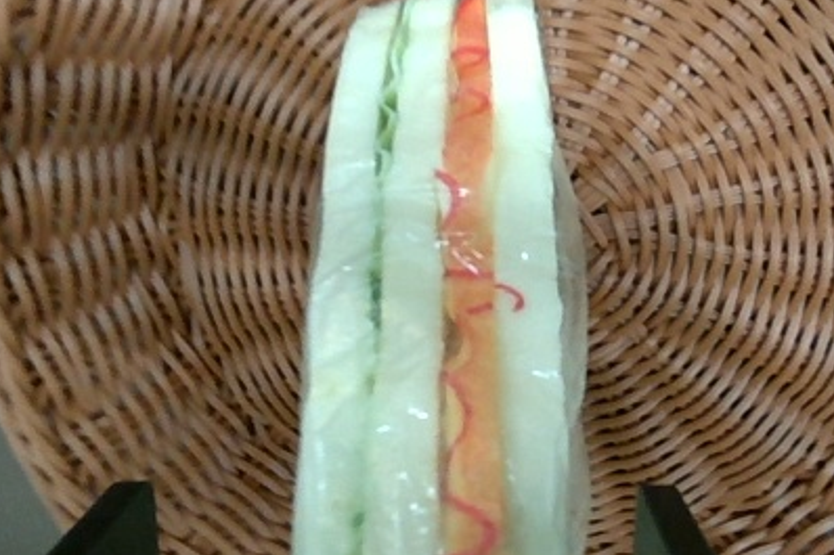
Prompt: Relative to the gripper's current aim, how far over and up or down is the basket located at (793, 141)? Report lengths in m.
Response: 0.100 m to the right; 0.068 m up.

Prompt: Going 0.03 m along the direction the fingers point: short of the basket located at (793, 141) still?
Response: Yes.

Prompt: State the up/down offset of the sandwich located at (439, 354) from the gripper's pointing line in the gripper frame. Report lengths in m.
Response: 0.032 m up.

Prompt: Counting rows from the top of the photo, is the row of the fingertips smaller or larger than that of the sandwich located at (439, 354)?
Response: Larger.

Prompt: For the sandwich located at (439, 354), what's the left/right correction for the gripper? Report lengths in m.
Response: 0.008 m to the right.

